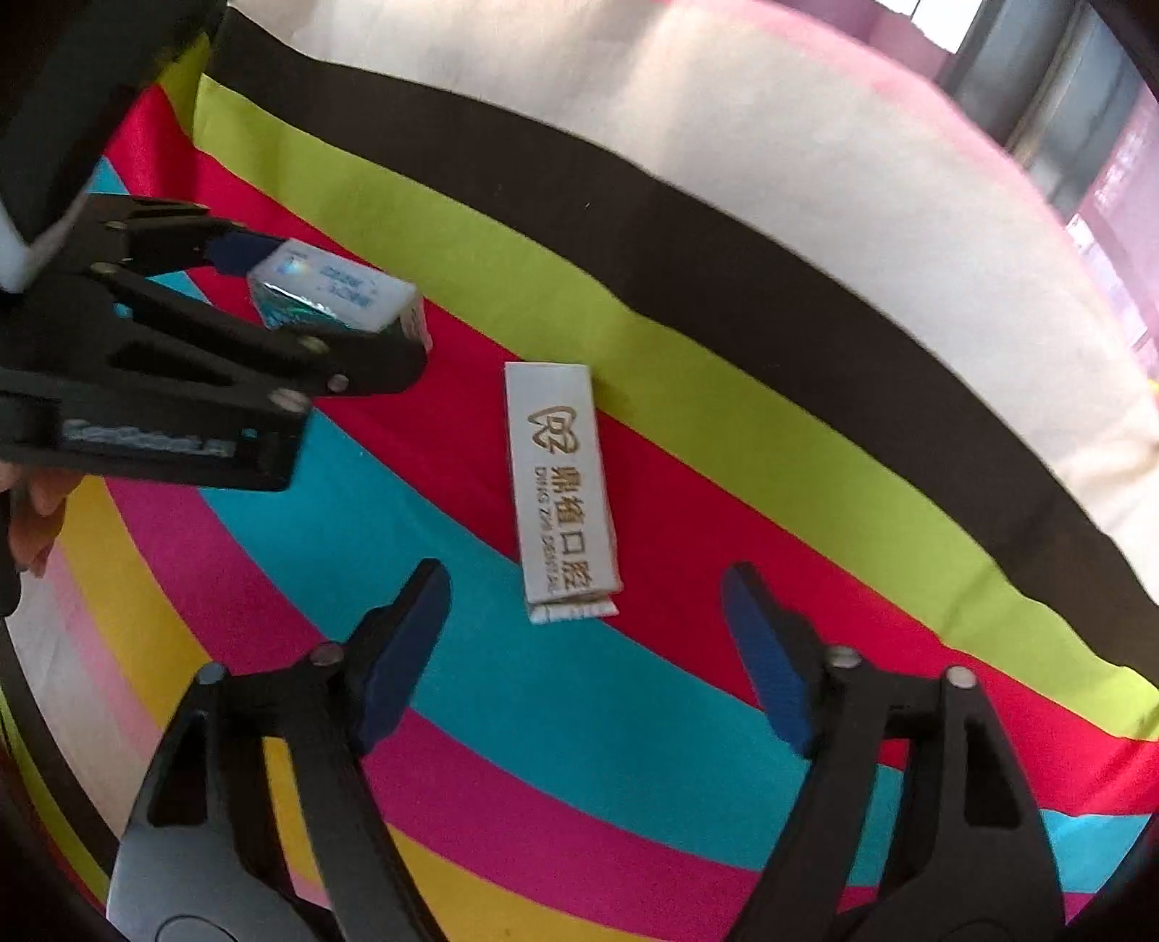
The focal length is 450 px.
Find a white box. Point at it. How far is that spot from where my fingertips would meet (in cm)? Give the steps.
Where the fingertips would meet: pixel (589, 582), depth ~ 12.9 cm
White box: pixel (561, 491), depth ~ 15.7 cm
Forward = object depth - fingertip depth = 15.7 - 12.9 = 2.8 cm
Right of the fingertips ~ -1.0 cm
Down from the fingertips ~ -2.5 cm
Total distance = sqrt(forward**2 + right**2 + down**2) = sqrt(2.8**2 + (-1.0)**2 + (-2.5)**2) = 3.9 cm
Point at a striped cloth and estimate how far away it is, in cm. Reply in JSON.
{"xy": [653, 740], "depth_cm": 14.2}
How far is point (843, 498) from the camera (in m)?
0.154
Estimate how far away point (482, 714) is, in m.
0.145
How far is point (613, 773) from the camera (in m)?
0.137
